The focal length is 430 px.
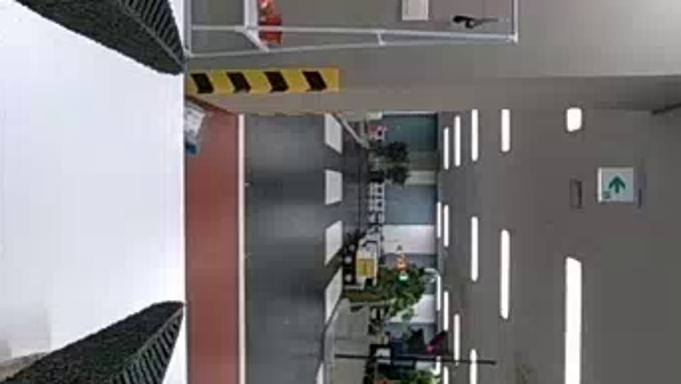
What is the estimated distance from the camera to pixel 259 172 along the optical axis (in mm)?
3671

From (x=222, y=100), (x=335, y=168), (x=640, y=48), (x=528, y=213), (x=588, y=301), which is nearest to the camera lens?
(x=640, y=48)

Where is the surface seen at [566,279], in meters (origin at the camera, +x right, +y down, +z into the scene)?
(2.175, 0.844, 4.062)

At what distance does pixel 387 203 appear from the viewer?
40.765ft

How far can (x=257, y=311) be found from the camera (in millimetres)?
3611

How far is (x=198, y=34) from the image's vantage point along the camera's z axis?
209.9 cm

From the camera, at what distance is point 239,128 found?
319.7 cm

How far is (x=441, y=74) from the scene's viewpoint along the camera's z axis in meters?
1.987

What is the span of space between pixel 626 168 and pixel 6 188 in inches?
126.52

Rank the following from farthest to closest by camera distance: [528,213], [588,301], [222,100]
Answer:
[528,213] → [588,301] → [222,100]

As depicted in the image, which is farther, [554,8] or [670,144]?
[670,144]

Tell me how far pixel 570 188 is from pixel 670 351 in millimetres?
1729

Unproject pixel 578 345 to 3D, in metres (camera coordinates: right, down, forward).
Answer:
(2.114, 1.364, 3.743)

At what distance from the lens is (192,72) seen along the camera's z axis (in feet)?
7.032

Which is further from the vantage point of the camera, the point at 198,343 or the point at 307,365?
the point at 307,365

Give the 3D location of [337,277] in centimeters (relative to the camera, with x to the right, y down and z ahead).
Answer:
(-5.1, 159.1, 805.5)

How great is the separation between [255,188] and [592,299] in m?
2.933

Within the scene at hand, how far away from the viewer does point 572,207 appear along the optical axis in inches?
152.29

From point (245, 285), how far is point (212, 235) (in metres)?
0.770

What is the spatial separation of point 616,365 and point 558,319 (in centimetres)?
117.6

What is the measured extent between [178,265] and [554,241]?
4553mm

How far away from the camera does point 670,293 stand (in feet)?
8.140

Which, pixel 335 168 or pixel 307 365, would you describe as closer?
pixel 307 365
